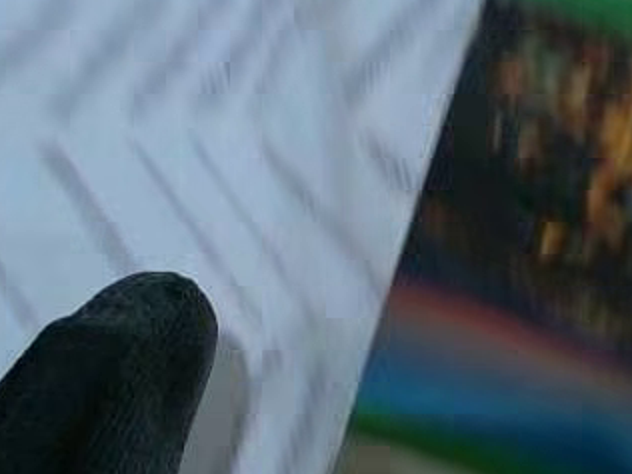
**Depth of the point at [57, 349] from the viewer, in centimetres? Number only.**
8

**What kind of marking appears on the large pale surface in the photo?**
Grey zigzag stripes

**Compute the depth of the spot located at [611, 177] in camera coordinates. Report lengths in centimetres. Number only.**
12

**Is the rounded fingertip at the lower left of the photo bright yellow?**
No, the rounded fingertip at the lower left is black.

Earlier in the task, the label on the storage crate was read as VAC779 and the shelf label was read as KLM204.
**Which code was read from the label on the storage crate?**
VAC779

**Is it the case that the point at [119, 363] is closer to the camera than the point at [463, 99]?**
Yes.

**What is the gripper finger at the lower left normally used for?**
Grasping and holding objects

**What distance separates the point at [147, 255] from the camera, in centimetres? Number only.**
13

